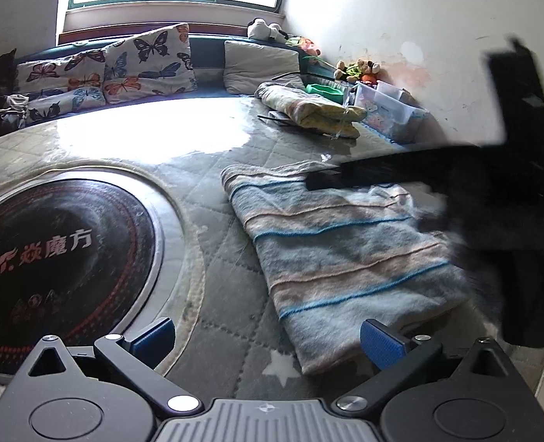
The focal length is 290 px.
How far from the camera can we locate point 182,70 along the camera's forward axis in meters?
1.606

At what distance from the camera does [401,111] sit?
1514 mm

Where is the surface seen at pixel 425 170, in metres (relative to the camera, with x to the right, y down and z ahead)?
(0.080, -0.028, 0.134)

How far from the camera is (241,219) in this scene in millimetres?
241

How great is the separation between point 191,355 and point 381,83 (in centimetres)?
188.4

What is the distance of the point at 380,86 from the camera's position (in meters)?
1.605

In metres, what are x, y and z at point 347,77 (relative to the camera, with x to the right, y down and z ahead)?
(0.547, -1.058, 1.880)

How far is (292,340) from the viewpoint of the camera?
166 millimetres

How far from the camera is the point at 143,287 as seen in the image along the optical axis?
0.626 feet

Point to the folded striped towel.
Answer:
(344, 257)

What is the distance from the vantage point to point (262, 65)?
1.863 metres

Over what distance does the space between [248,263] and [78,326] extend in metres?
0.138

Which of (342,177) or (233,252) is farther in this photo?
(233,252)

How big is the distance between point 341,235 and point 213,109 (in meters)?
0.380

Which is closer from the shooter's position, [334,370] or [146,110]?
[334,370]

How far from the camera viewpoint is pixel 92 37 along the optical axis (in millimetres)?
1494

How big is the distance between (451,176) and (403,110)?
166.4cm

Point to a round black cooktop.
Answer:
(48, 257)

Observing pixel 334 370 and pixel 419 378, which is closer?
pixel 419 378
